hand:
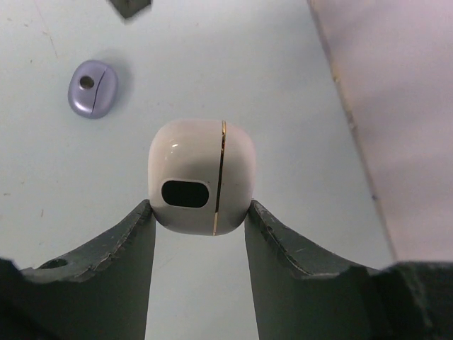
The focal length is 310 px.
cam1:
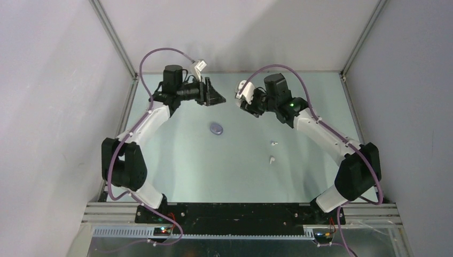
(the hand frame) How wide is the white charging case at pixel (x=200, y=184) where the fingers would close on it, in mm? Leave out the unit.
42

